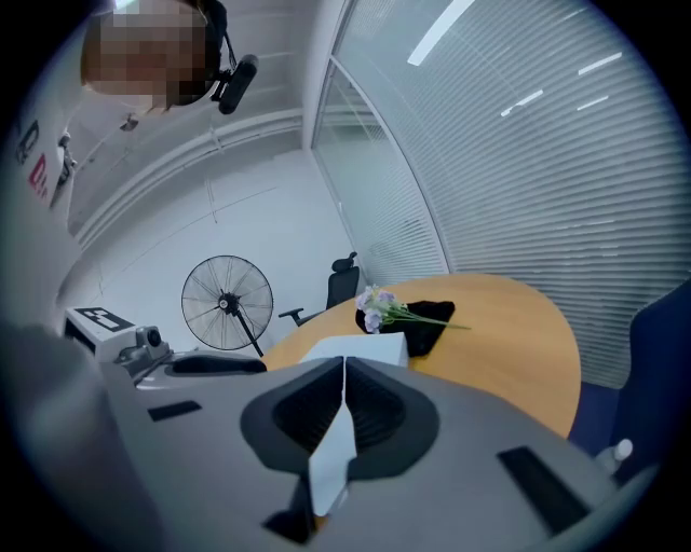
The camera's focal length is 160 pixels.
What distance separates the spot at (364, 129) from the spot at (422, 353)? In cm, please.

119.9 centimeters.

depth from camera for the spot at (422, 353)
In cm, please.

31.3 centimeters.

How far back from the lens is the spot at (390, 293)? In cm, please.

48.9 centimeters.

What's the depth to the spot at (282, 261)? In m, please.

1.745 meters.

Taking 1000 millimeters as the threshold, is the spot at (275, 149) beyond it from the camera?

Yes.

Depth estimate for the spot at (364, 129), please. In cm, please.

80.8 centimeters.

